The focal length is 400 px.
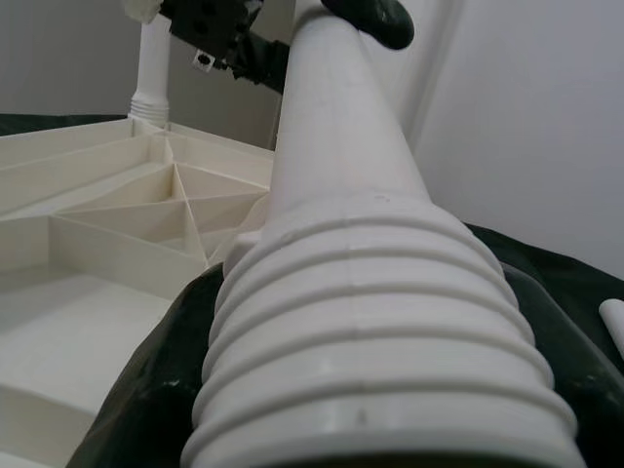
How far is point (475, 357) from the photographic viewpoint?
51mm

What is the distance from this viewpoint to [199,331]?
0.068m

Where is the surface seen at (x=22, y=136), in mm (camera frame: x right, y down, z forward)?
(-276, -90, 373)

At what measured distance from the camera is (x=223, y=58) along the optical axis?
0.179 m

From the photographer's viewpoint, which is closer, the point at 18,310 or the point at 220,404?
the point at 220,404

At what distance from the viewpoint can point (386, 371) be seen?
0.048 metres

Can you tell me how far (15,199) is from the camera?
0.297 metres

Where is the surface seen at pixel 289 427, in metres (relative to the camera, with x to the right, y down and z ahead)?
(-0.003, 0.024, 0.048)

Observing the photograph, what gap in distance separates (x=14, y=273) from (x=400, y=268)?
275 mm

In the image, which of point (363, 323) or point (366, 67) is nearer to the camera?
point (363, 323)

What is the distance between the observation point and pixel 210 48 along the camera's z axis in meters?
0.176

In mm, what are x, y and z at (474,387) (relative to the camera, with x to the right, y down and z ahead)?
(20, 20, 49)

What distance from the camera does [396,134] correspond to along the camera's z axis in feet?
0.298

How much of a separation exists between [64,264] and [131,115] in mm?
343

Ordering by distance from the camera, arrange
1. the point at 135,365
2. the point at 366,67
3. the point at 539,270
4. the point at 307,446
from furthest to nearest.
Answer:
the point at 539,270 > the point at 366,67 > the point at 135,365 > the point at 307,446

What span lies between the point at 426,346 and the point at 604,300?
0.528m

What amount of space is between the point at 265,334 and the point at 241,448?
15 millimetres

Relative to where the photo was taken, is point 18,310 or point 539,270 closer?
point 18,310

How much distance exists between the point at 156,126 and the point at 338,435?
560 millimetres

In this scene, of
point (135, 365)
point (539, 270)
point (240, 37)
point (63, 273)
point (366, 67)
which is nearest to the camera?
point (135, 365)

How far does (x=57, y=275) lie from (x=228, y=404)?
0.253 meters

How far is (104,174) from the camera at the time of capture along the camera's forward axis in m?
0.408

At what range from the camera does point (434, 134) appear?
514 millimetres
